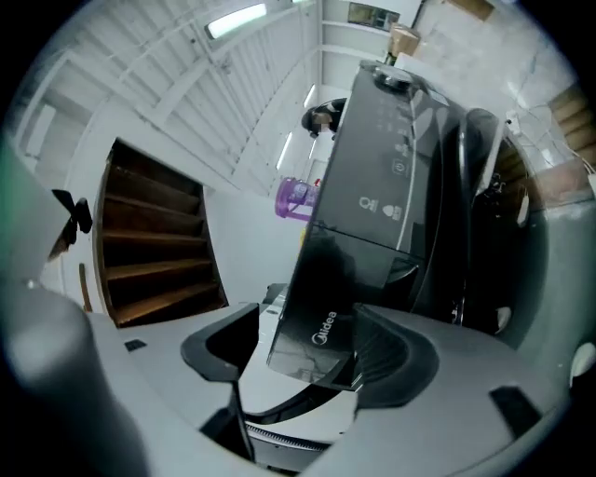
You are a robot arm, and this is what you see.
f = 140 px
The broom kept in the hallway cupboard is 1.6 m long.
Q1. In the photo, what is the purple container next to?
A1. The purple container is next to the glossy black appliance.

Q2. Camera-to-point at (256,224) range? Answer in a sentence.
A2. It's about 161.6 cm away.

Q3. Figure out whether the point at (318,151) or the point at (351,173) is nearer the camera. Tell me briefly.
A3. Going with the point at (351,173).

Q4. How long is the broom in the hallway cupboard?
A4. The broom is 1.6 m long.

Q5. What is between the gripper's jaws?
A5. Part of a black Midea appliance

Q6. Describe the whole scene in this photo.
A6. A wide-angle wrist camera looks past a grey gripper with black pads at a glossy black appliance with control icons on it. A purple container is beside the appliance, and a brown slatted or stepped structure is on the left. The room has white ribbed surfaces and bright strip lights.

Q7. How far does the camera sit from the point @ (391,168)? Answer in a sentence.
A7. It's about 12.4 cm away.

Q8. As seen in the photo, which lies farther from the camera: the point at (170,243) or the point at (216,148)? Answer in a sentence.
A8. The point at (216,148) is the more distant one.

